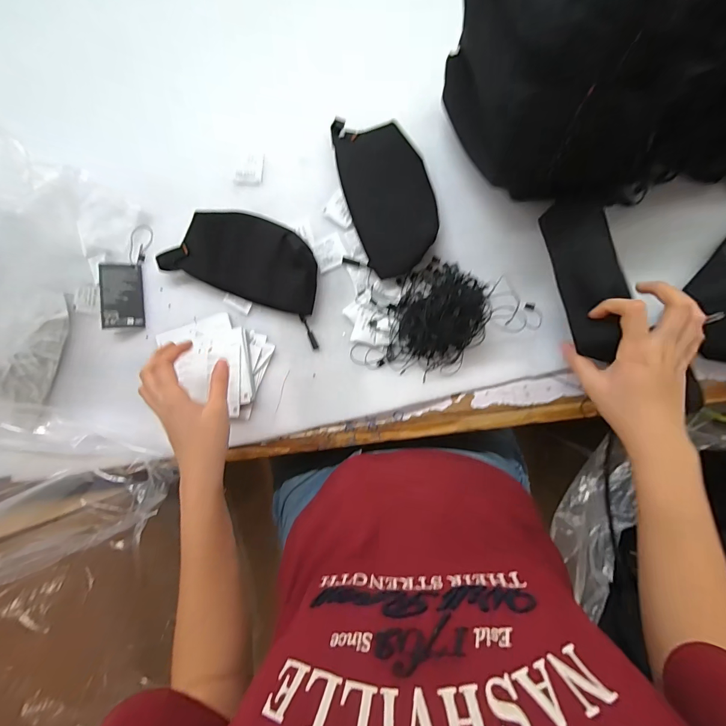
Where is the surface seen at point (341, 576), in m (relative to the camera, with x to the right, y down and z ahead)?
(-0.018, 0.175, 0.293)

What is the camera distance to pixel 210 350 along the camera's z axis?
18.29 inches

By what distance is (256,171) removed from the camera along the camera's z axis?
1.592 feet

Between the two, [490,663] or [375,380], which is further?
[375,380]

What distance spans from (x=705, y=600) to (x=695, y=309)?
0.793 ft

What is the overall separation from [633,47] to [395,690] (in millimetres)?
444

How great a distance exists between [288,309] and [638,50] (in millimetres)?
388

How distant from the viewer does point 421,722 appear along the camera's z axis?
7.31 inches

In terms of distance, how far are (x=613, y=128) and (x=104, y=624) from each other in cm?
67.1

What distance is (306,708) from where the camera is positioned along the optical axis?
194mm

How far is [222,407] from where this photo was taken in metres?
0.376

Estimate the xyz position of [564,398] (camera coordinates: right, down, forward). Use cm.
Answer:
(23.3, 4.1, 41.1)

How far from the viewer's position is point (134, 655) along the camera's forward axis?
1.267 ft

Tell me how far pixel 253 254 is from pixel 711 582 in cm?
55.7

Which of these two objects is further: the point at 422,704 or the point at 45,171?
the point at 45,171

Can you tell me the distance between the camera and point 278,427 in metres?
0.455

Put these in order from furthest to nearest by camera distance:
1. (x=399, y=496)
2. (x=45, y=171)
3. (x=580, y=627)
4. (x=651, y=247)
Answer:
(x=45, y=171), (x=651, y=247), (x=399, y=496), (x=580, y=627)

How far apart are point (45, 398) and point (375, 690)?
566 millimetres

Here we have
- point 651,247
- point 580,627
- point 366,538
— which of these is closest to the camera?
point 580,627

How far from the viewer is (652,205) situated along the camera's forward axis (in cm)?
40.5

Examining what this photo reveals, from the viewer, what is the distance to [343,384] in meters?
0.445

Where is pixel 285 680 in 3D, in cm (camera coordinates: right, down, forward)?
(-4.6, 18.7, 21.0)

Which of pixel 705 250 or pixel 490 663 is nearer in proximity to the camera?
pixel 490 663
